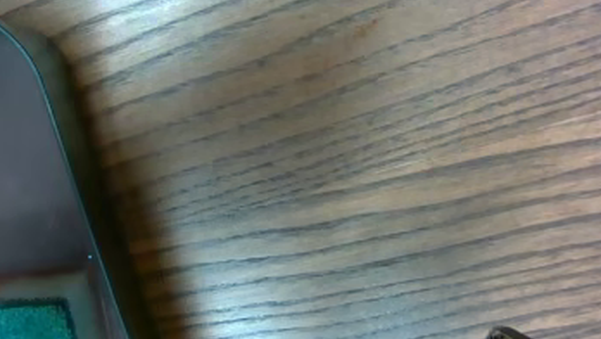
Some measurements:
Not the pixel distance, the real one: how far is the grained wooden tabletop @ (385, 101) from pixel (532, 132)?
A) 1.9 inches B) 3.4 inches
A) 1.9 inches
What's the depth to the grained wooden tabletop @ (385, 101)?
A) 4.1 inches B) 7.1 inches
B) 7.1 inches
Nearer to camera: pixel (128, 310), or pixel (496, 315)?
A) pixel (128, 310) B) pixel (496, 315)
A) pixel (128, 310)
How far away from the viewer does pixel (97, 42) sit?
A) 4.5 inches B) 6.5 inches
B) 6.5 inches
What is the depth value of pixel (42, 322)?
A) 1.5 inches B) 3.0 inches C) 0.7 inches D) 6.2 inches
D) 6.2 inches
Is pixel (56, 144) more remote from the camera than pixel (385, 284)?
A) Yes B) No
B) No
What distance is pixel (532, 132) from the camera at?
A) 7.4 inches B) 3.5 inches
A) 7.4 inches
